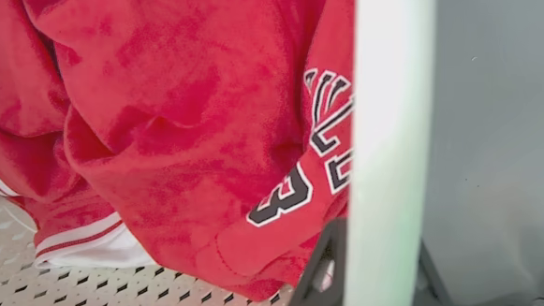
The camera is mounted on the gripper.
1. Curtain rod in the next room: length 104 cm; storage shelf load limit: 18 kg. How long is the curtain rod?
The curtain rod is 104 cm long.
2. How distant is the spot at x=221, y=149 from the jersey near x=167, y=60? Give it in m. Answer in a sentence.
It comes to 0.039 m.
3. I want to know how far the spot at x=210, y=160 is from the camera. Give it in m. Tell me briefly.
Somewhere near 0.190 m.
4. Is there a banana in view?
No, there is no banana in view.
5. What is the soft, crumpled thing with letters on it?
It is a piece of clothing that looks like a sports jersey.
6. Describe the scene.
A red garment with black lettering outlined in white lies bunched up on a light surface with rows of holes. A pale vertical bar crosses the view in front of it, with a plain grey area to the right. Dark gripper-like parts show at the bottom edge.
